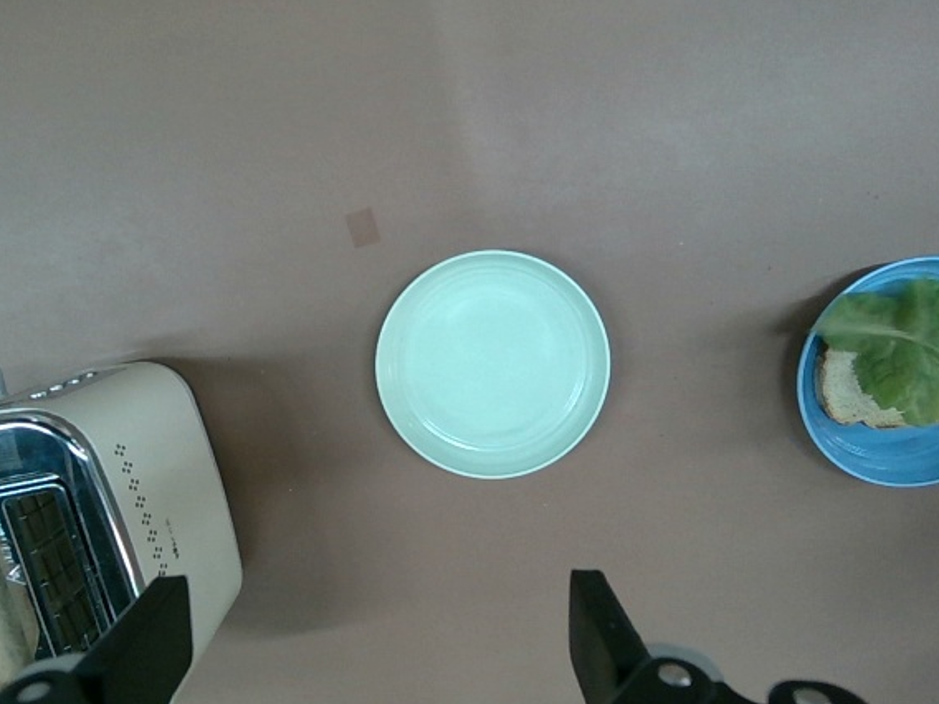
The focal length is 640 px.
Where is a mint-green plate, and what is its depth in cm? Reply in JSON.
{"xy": [491, 349], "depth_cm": 56.2}
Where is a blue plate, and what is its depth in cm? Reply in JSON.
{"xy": [888, 456], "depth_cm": 55.8}
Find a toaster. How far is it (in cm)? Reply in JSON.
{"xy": [86, 470], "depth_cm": 40.9}
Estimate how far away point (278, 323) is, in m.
0.57
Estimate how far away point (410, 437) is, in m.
0.56
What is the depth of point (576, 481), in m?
0.59
